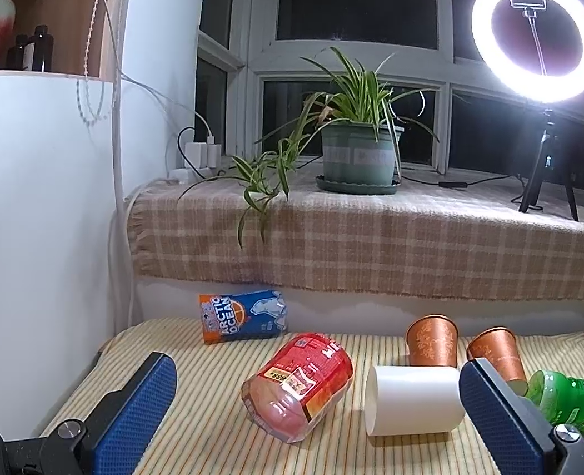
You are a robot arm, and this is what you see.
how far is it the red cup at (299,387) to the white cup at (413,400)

10.6 cm

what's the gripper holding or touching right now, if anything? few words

Nothing, the gripper is empty

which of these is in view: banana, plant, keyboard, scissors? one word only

Plant

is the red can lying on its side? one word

Yes

